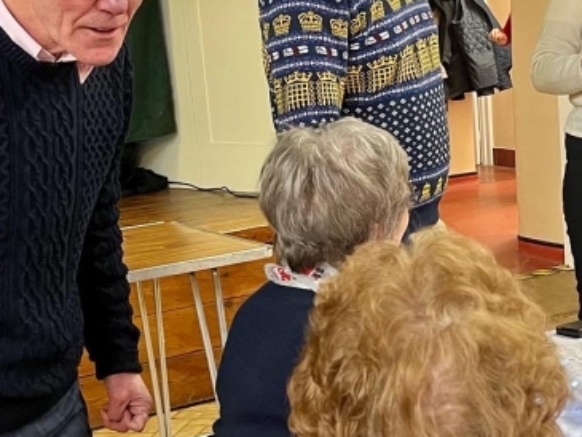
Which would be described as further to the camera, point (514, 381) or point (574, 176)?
point (574, 176)

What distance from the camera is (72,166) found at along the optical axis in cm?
167

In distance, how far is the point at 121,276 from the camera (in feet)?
6.44

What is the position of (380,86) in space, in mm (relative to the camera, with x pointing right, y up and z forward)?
(182, 269, 2364)

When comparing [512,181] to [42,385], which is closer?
[42,385]

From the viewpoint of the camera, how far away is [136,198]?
18.0ft

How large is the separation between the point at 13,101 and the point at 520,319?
82 centimetres

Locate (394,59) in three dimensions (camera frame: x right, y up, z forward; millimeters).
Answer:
(213, 326, 2372)

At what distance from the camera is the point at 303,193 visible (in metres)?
1.68

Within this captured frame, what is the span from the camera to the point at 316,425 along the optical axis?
3.53 ft

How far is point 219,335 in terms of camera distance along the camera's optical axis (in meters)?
4.28

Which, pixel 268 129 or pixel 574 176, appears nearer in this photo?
pixel 574 176

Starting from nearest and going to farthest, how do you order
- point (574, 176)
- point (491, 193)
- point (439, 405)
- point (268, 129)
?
point (439, 405) → point (574, 176) → point (268, 129) → point (491, 193)

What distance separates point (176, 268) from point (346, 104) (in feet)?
3.42

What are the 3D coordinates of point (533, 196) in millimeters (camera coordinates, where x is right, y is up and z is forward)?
(1251, 109, 5925)

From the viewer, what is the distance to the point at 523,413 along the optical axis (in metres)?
0.99

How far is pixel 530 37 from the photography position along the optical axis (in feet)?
18.7

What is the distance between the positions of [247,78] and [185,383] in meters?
1.41

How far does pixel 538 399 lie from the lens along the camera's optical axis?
1.00 meters

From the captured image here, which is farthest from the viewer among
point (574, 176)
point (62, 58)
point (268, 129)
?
point (268, 129)

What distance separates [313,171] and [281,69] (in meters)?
0.63

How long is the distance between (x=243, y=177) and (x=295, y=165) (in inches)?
141

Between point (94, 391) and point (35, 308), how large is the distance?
2.52m
